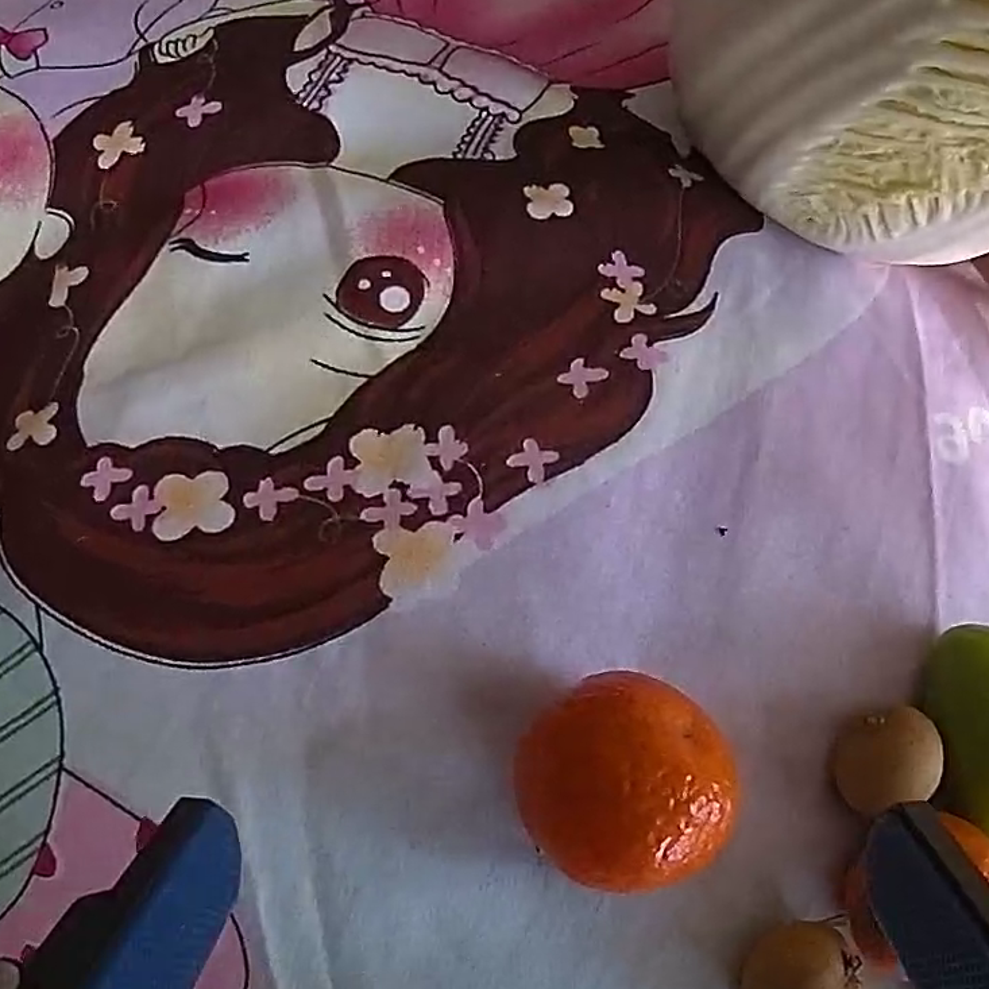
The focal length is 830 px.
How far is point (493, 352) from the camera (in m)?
0.177
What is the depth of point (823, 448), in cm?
19.0
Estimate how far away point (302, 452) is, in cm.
16.4
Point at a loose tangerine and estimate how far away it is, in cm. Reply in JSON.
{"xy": [625, 783], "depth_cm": 13.1}
